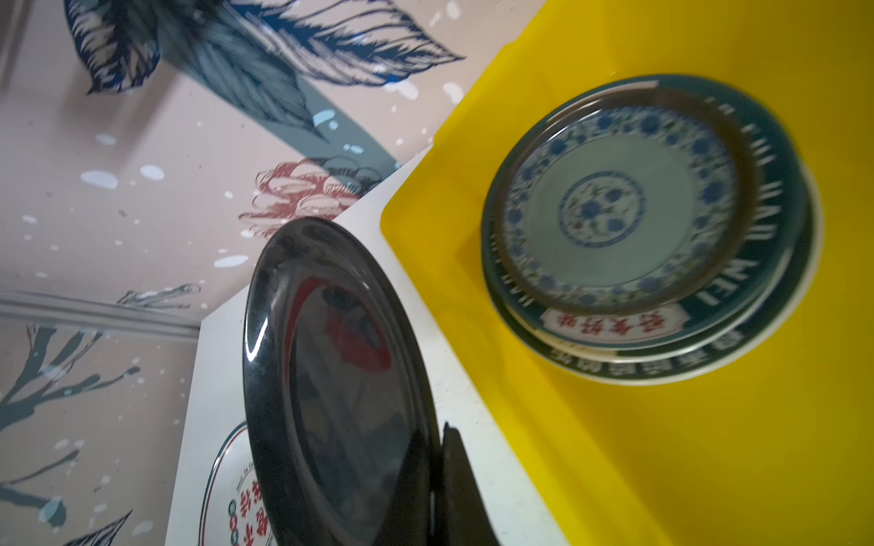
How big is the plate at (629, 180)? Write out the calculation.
Physical size ≈ 14.8 cm
Edge pixels: (626, 88), (628, 313)
Apparent size = √((628 − 626)² + (313 − 88)²) = 225 px
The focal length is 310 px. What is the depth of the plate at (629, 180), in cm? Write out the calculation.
Distance = focal length × physical size / apparent size = 310 × 14.8 / 225 = 20.4 cm
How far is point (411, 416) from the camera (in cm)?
10.5
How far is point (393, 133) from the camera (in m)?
0.401
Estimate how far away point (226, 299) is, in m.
0.658
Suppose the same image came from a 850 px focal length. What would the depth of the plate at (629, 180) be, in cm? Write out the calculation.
Distance = focal length × physical size / apparent size = 850 × 14.8 / 225 = 55.9 cm
